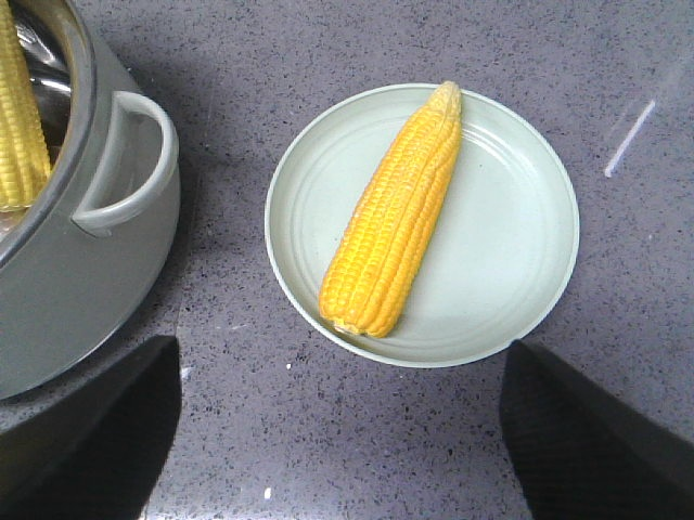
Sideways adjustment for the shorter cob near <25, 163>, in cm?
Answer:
left by 17.4
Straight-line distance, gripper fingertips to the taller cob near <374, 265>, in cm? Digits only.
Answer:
18.7
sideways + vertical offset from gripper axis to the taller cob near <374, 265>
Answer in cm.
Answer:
right by 1.7, down by 5.0
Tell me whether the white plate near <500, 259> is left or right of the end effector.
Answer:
right
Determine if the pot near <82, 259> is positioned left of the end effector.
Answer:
yes
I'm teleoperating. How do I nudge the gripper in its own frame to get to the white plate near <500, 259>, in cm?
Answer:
right by 10.0, down by 6.3, forward by 22.0
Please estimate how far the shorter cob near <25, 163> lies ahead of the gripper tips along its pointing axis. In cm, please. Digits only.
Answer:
19.5
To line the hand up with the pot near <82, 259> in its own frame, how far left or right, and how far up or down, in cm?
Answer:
left by 12.8, down by 3.2
